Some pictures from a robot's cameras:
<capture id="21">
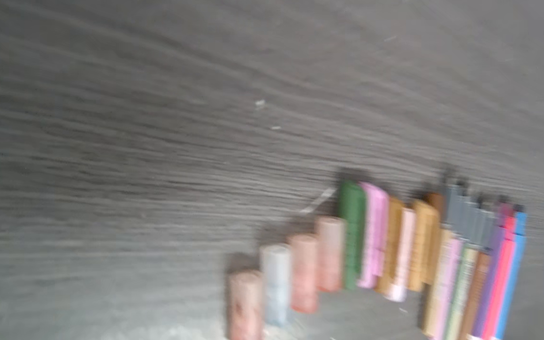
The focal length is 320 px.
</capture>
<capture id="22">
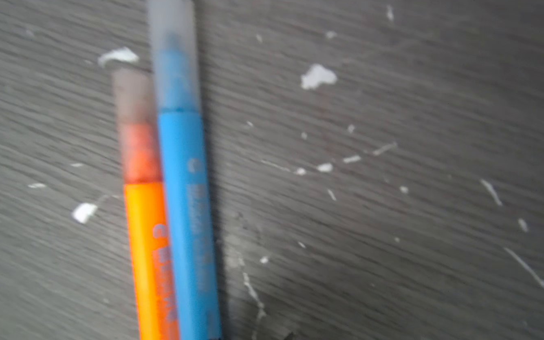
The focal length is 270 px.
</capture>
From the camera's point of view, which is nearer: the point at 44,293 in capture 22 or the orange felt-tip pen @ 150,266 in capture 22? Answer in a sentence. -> The nearer one is the orange felt-tip pen @ 150,266 in capture 22.
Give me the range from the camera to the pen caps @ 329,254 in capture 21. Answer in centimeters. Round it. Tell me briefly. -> Looks like 16 cm.
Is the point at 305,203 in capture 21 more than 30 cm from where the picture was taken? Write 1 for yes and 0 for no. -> 0
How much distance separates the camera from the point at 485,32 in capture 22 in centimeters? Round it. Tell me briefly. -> Around 9 cm.
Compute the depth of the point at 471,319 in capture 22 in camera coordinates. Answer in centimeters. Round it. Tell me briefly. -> Maybe 9 cm.
